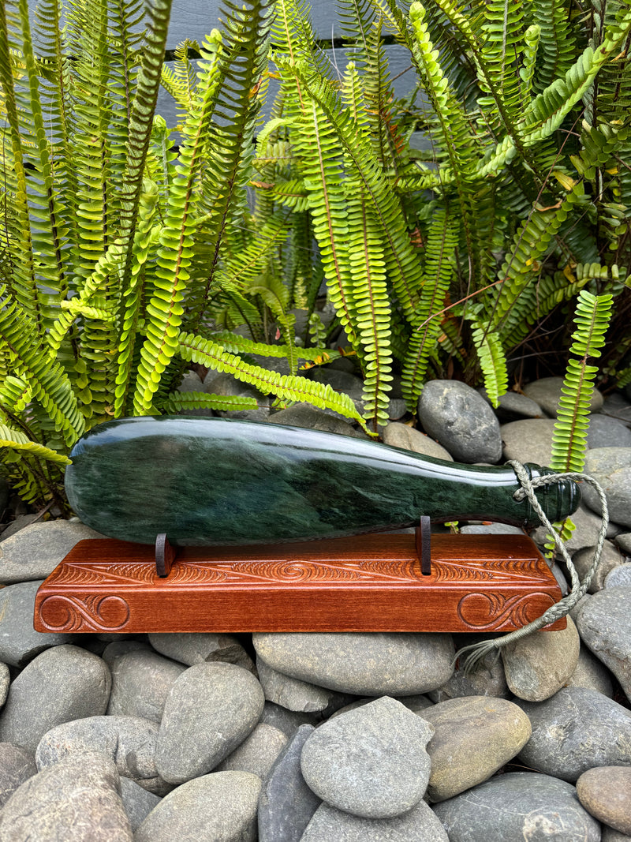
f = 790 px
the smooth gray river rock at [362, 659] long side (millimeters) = 129
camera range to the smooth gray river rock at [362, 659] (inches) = 20.5
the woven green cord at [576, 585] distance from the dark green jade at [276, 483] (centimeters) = 20.4
